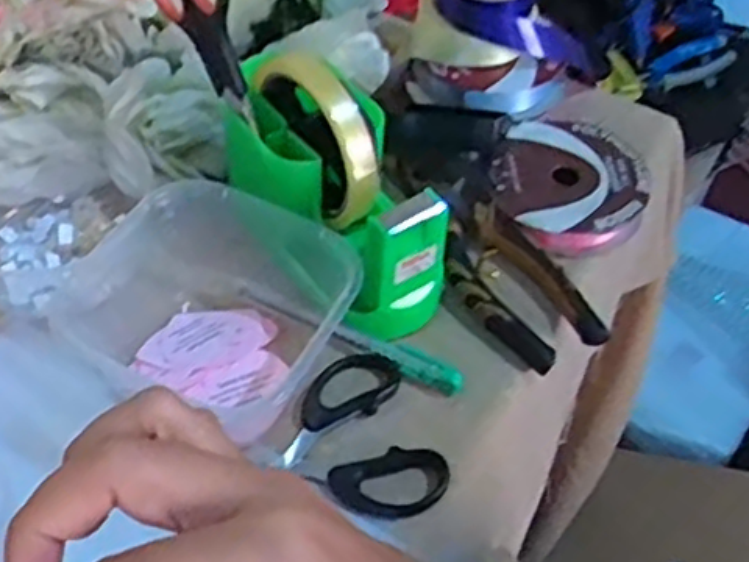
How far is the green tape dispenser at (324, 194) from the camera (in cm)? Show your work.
Opposite edges: (240, 65), (440, 303)
Actual span: about 15.7 cm
Apparent span = sqrt((440 - 240)^2 + (303 - 65)^2) = 311 px
Focal length: about 920 px
Distance = focal length * actual span / apparent span = 920 * 15.7 / 311 = 46.4 cm
